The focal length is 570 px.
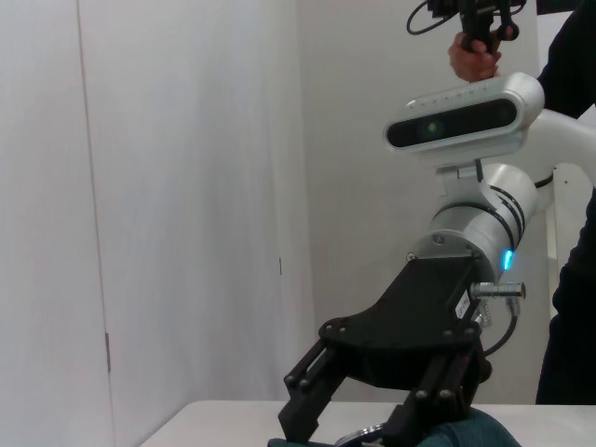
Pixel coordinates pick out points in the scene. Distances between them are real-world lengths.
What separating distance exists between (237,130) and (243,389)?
0.479 meters

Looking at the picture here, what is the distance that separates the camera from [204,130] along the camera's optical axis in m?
0.903

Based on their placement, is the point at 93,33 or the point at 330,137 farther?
the point at 330,137

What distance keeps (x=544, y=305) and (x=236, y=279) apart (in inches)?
38.15

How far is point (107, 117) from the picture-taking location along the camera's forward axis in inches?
24.86

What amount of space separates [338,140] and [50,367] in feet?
4.099

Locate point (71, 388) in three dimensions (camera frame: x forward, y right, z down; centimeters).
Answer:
(54.8, -21.1, 15.6)

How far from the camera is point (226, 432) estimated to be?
70.2 centimetres

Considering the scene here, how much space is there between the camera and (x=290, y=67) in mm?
1534

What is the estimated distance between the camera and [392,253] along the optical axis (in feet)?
5.371

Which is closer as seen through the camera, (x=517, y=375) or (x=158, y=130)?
(x=158, y=130)

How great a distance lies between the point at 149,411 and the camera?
2.282ft

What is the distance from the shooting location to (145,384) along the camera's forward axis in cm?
68.8

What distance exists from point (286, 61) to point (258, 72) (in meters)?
0.295

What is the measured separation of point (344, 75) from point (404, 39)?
192mm

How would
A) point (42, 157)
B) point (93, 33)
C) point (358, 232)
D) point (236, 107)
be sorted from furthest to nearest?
point (358, 232) > point (236, 107) > point (93, 33) > point (42, 157)

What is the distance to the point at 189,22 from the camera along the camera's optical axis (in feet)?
2.852

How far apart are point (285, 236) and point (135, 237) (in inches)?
28.97

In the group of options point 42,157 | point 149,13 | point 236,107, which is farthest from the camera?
point 236,107

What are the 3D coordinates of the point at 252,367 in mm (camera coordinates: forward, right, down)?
(1092, -75, 272)

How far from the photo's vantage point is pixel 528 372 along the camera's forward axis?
5.194 feet

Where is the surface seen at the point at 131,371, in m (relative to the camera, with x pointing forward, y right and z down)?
(0.658, -0.184, 0.167)

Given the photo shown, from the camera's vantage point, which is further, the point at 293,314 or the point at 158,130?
the point at 293,314
